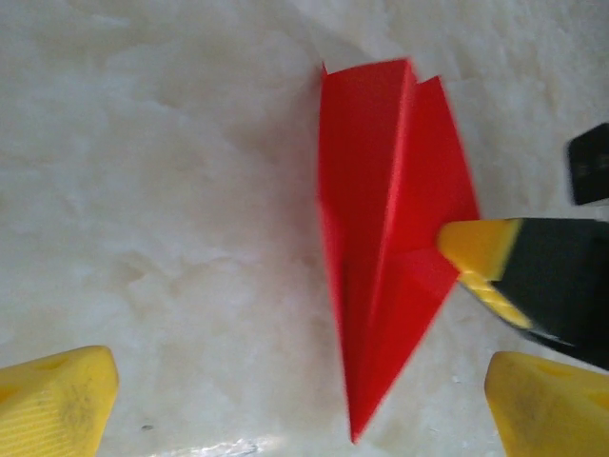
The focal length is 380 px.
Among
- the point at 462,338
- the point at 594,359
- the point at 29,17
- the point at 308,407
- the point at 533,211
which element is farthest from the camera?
the point at 533,211

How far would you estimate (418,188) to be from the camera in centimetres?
20.1

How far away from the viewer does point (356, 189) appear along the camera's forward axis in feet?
0.603

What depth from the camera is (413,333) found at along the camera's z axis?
18.6cm

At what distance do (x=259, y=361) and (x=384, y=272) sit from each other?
0.079 meters

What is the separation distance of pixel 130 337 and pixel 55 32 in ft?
0.419

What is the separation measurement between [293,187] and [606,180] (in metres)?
0.173

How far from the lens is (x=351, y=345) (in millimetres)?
189

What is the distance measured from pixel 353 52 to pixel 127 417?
9.31 inches

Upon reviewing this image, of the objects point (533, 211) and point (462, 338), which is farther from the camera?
point (533, 211)

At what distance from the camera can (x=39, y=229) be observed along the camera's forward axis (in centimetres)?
14.2

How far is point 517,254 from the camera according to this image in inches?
6.95

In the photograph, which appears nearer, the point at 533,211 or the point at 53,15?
the point at 53,15

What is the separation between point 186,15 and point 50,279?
0.437 ft

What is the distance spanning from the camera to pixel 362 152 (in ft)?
0.595

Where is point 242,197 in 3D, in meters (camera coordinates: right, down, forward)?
(-0.029, -0.017, 0.192)

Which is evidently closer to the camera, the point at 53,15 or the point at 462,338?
the point at 53,15

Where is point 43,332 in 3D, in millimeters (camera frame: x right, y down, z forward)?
(-98, 39, 142)

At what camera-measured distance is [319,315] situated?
0.713 ft

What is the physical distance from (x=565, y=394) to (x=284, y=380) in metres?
0.155

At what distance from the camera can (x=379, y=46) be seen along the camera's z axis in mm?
253

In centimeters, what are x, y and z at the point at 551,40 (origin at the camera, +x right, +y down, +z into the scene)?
(28.2, -21.3, 41.2)

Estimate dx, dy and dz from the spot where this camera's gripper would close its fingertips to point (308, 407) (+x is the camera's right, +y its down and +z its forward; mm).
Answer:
(5, 66, 118)

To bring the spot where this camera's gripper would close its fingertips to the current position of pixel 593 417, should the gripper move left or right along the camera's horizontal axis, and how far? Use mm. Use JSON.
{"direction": "right", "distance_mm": 49}

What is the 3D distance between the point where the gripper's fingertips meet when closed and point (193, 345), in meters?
0.098

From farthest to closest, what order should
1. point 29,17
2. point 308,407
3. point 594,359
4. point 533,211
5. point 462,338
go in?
point 533,211 → point 462,338 → point 308,407 → point 594,359 → point 29,17

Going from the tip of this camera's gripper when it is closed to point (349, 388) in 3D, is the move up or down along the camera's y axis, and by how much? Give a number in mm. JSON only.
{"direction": "down", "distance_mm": 46}
